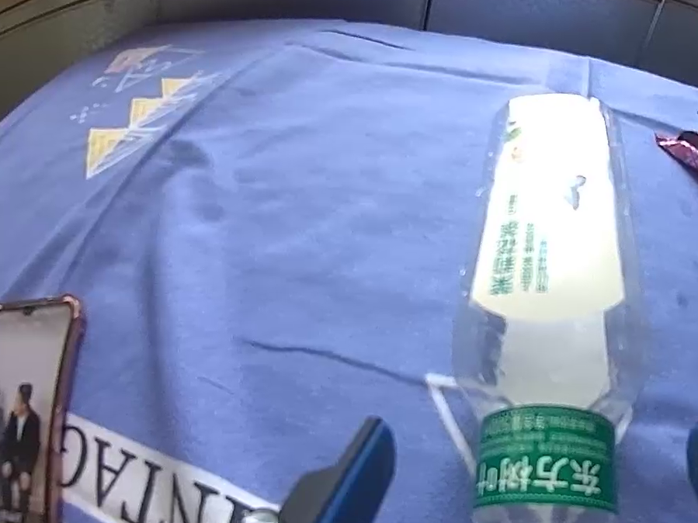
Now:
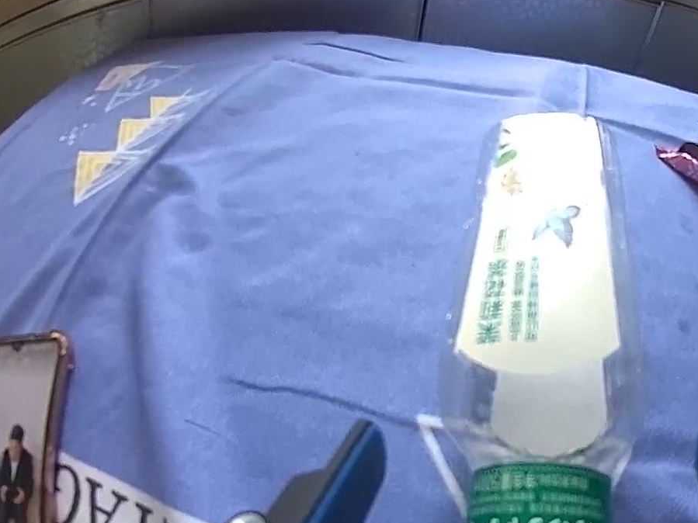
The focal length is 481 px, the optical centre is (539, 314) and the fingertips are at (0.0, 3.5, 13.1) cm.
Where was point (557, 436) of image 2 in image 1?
[566, 382]
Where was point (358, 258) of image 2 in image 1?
[371, 229]
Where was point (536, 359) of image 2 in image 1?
[546, 308]
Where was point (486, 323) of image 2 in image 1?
[499, 277]
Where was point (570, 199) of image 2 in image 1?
[577, 169]
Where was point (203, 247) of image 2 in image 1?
[219, 218]
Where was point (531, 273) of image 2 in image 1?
[541, 233]
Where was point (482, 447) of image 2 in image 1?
[491, 405]
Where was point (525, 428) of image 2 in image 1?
[535, 374]
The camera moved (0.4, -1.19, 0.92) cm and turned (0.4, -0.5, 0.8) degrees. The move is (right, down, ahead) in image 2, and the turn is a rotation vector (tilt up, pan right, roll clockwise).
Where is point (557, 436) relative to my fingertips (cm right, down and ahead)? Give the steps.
In image 1: (566, 382)
Lens distortion: small
With the camera's turn undone = (566, 382) rotated by (-0.4, 0.5, -0.8) degrees = (571, 385)
Shift in y = 385 - 436 = -51 px
Pixels from centre = 385 - 314 = 71 px
Depth = (focal length * move down - pixels from centre * move ahead) / shift = (481 * (-1.19) - 71 * 0.92) / (-51) = (-572.39 - 65.32) / (-51) = -637.71 / (-51) = 12.5 cm
Right of the camera = (x - centre x) * depth / focal length = (557 - 539) * 12.5 / 481 = 0.5 cm
Down from the camera = (y - centre y) * depth / focal length = (436 - 314) * 12.5 / 481 = 3.2 cm
Offset = (right, down, depth) - fingertips = (0.5, 3.2, 12.5) - (0.0, 3.5, 13.1) = (0.5, -0.3, -0.6) cm
Is that point where the fingertips would close? yes
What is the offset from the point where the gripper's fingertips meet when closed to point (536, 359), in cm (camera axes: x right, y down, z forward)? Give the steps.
In image 1: (546, 308)
Lens distortion: small
With the camera's turn undone = (546, 308) rotated by (-0.4, 0.5, -0.8) degrees = (550, 311)
Shift in y = 311 - 359 = -48 px
Pixels from centre = 311 - 314 = -3 px
Depth = (focal length * move down - pixels from centre * move ahead) / shift = (481 * (-1.19) - (-3) * 0.92) / (-48) = (-572.39 - (-2.76)) / (-48) = -569.63 / (-48) = 11.9 cm
Right of the camera = (x - centre x) * depth / focal length = (536 - 539) * 11.9 / 481 = -0.1 cm
Down from the camera = (y - centre y) * depth / focal length = (359 - 314) * 11.9 / 481 = 1.1 cm
Offset = (right, down, depth) - fingertips = (-0.1, 1.1, 11.9) - (0.0, 3.5, 13.1) = (-0.1, -2.4, -1.2) cm
Is that point where the fingertips would close? no
